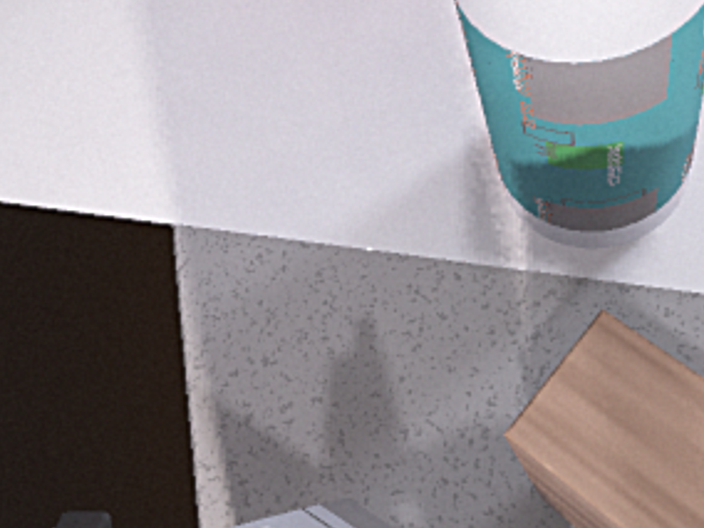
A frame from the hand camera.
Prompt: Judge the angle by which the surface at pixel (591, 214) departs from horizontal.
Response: Approximately 90 degrees

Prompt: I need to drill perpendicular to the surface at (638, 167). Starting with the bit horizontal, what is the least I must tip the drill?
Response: Approximately 0 degrees

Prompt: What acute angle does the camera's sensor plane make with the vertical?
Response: Approximately 63 degrees

